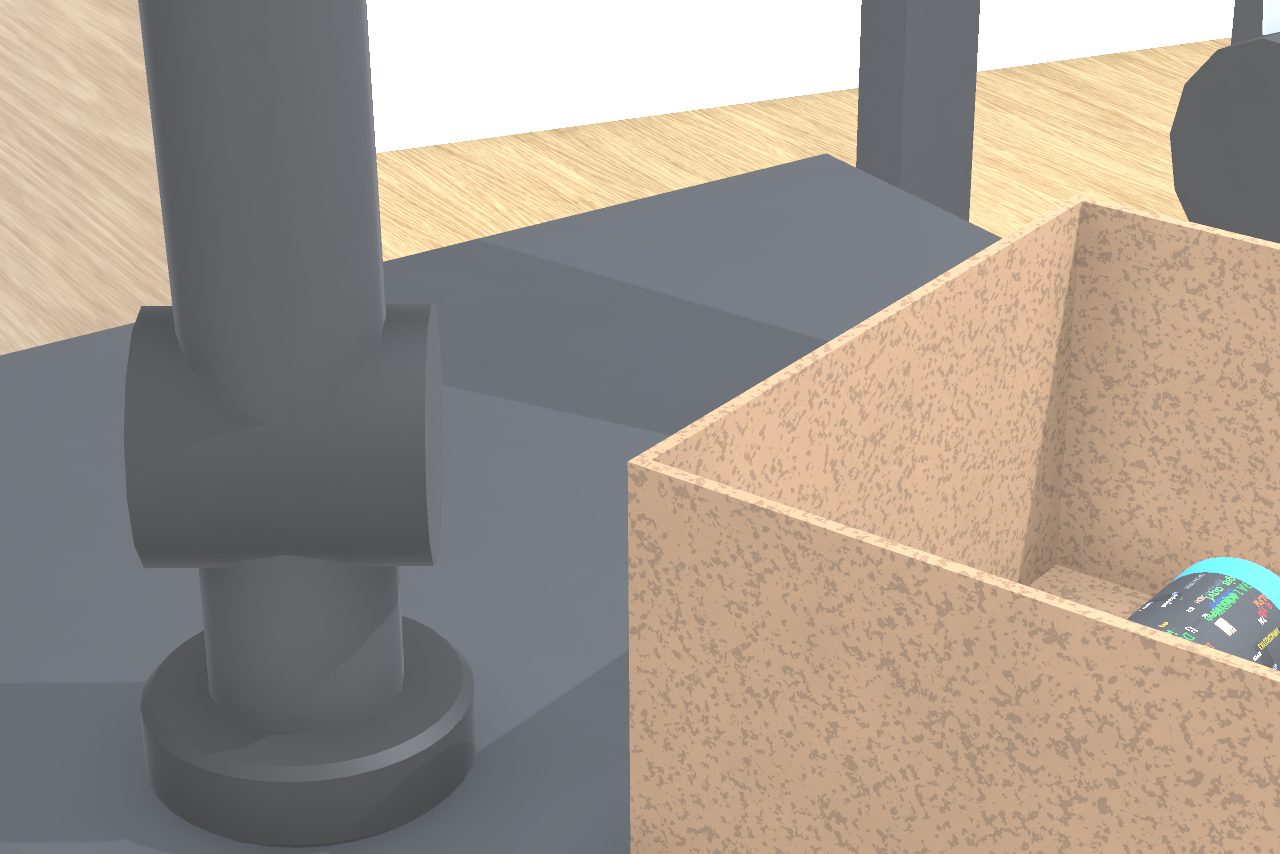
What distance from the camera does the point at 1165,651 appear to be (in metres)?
0.797

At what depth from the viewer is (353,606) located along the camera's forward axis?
99.2 cm

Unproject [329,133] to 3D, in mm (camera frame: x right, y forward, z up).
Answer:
(-101, 897, 96)

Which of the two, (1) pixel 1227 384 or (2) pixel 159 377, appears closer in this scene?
(2) pixel 159 377

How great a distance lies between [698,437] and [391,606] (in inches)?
6.08

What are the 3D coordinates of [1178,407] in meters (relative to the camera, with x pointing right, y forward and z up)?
(0.218, 1.117, 0.008)

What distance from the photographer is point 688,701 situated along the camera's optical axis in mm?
925

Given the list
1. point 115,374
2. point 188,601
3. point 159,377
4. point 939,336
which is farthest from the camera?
point 115,374

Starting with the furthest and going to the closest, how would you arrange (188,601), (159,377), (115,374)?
1. (115,374)
2. (188,601)
3. (159,377)

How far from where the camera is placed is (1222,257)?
1080 millimetres

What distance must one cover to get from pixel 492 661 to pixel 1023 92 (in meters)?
2.767

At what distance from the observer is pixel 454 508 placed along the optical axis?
1.239 m

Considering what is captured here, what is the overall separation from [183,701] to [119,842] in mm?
57

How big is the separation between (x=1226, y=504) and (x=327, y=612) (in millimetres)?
376

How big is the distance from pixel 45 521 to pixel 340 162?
15.23 inches

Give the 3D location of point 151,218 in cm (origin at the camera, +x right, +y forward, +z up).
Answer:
(-44.3, 250.0, 18.9)

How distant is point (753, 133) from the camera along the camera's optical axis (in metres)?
3.624

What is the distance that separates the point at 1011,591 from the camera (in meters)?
0.824

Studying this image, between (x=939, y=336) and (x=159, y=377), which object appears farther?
(x=939, y=336)

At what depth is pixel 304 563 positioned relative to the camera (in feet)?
3.202

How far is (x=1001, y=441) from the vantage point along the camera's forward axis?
110.9cm

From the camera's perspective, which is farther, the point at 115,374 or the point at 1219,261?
the point at 115,374

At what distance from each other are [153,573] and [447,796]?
226 millimetres
